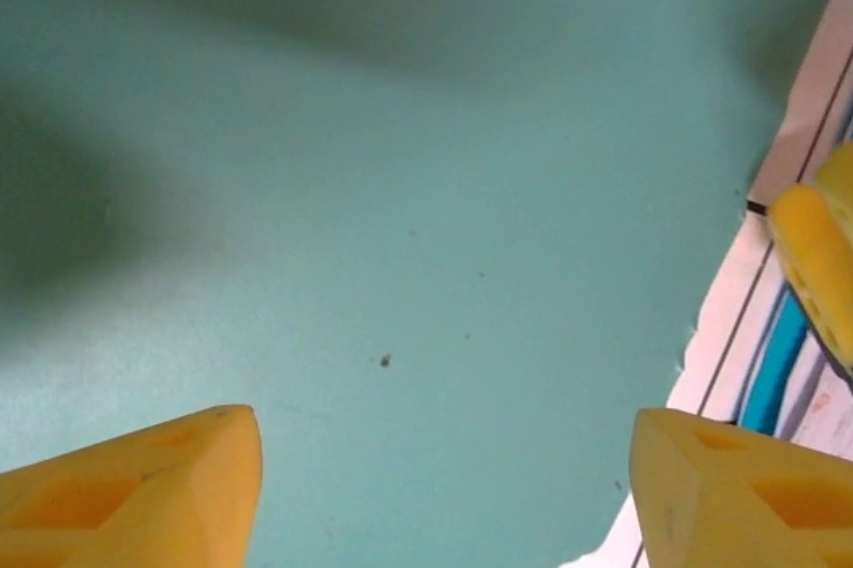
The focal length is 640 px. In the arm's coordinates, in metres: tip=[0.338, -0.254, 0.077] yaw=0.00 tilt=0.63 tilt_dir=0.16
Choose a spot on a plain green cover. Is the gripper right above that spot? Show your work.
Plain green cover: pixel (365, 125)
Going straight down, the gripper lands at: (280, 278)
Error right in the picture ≈ 0.022 m
Error up in the picture ≈ 0.032 m
Picture right, in the arm's axes = (cos(yaw), sin(yaw)) = (cos(0.00), sin(0.00)) = (1.000, 0.000)
Picture up, in the arm's axes = (-sin(yaw), cos(yaw)) = (0.000, 1.000)
Move = error right × picture right + error up × picture up = 0.022 × (1.000, 0.000) + 0.032 × (0.000, 1.000) = (0.022, 0.032) m
New position = tip + move = (0.338, -0.254) + (0.022, 0.032) = (0.360, -0.222) m
Distance to move = √(0.022² + 0.032²) = 0.039 m
Lined up (within 0.02 m)? 0.039 ≥ 0.02, so no
